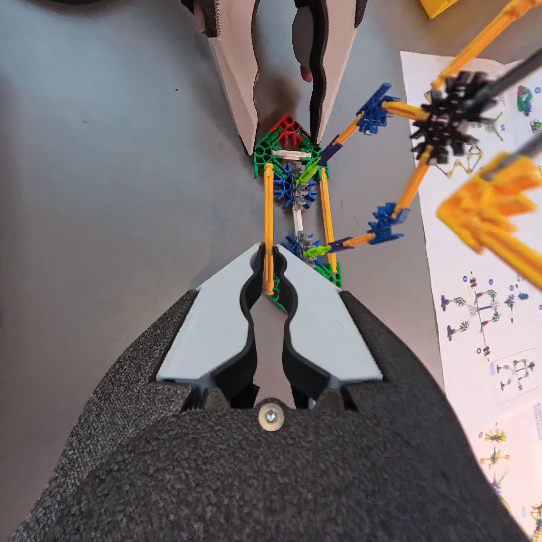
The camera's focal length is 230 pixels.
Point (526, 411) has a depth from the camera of 25.5cm.
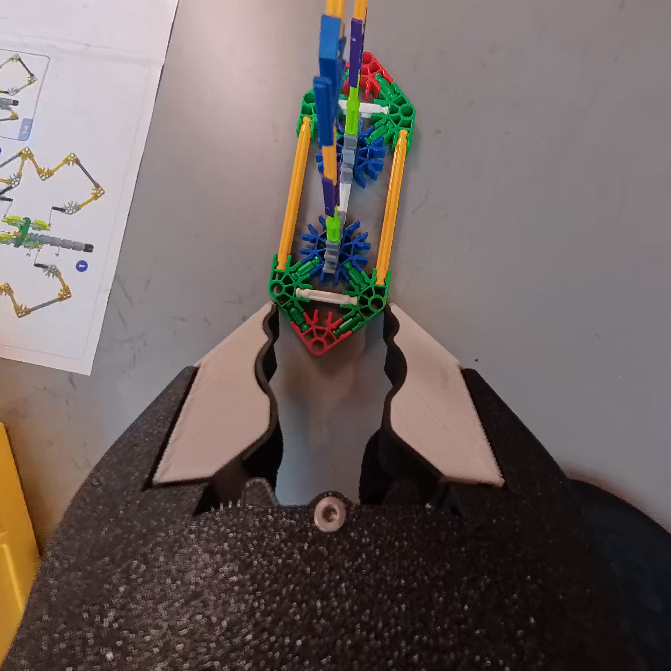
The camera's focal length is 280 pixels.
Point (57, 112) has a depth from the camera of 16.8cm.
